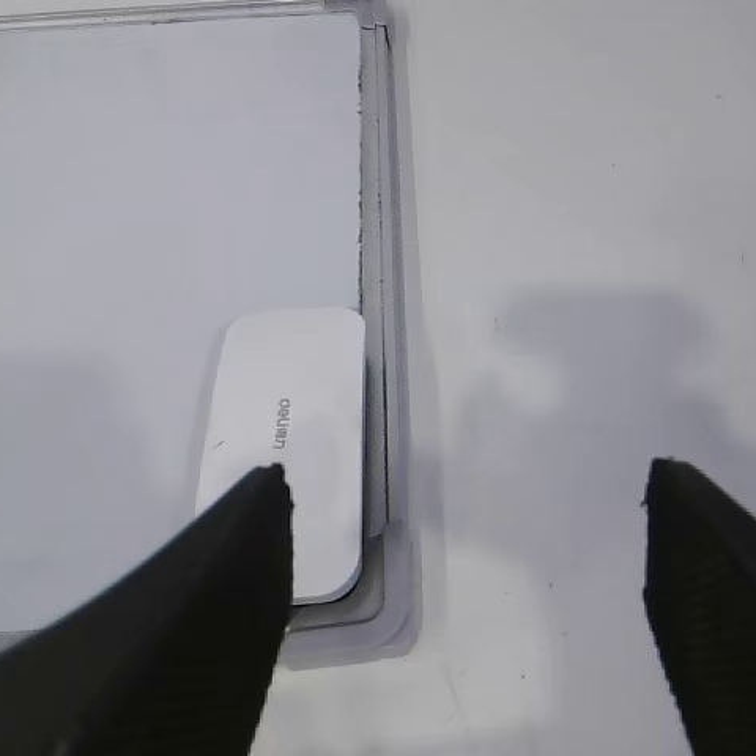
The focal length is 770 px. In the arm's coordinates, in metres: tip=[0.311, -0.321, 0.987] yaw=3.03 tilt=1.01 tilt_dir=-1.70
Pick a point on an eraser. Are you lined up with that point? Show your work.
Eraser: at (285, 449)
Spot straight below the gripper: (443, 705)
Error right in the image: about -0.061 m
Error up in the image: about 0.087 m
Image right, in the arm's axes = (cos(yaw), sin(yaw)) = (cos(3.03), sin(3.03)) = (-0.994, 0.111)
Image up, in the arm's axes = (-sin(yaw), cos(yaw)) = (-0.111, -0.994)
Move = error right * image right + error up * image up = -0.061 * (-0.994, 0.111) + 0.087 * (-0.111, -0.994) = (0.051, -0.093) m
Goal = tip + move = (0.311, -0.321) + (0.051, -0.093) = (0.362, -0.414) m
Distance to move = sqrt(0.051^2 + (-0.093)^2) = 0.106 m
Lined up (within 0.02 m)? 0.106 >= 0.02, so no
